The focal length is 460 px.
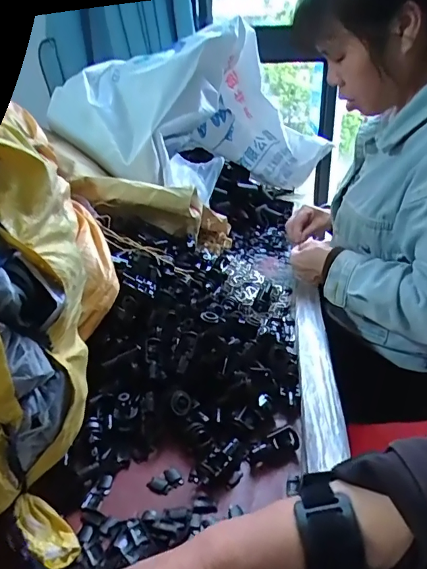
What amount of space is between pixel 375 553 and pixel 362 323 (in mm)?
556

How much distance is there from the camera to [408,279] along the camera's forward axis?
2.054 ft

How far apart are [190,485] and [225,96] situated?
1.043 m

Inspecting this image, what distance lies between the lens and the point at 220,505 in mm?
428

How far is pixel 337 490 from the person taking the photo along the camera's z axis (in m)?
0.293

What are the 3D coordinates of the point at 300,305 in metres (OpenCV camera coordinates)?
(0.148, 0.035, 0.777)

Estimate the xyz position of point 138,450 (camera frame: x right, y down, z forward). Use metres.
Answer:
(-0.082, 0.181, 0.497)

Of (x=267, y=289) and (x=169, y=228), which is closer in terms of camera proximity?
(x=267, y=289)

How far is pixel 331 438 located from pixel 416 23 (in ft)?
1.750

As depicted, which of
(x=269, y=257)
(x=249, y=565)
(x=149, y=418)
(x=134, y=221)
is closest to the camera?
(x=249, y=565)

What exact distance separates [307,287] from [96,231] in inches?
14.83

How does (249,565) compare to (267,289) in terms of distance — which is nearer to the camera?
(249,565)

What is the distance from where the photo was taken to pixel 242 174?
133.1 centimetres

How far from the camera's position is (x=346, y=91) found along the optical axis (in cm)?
70.3

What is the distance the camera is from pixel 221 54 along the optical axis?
1006mm

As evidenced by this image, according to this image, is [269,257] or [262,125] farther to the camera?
[262,125]

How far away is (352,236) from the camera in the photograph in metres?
0.750

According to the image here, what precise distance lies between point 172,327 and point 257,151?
2.735 feet

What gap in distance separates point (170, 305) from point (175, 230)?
0.282m

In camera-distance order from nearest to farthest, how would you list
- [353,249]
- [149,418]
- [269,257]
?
[149,418]
[353,249]
[269,257]

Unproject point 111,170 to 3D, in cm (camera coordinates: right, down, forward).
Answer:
(-22.2, -24.6, 98.7)

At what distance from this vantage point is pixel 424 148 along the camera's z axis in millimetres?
598

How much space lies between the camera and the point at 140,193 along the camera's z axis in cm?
80.7
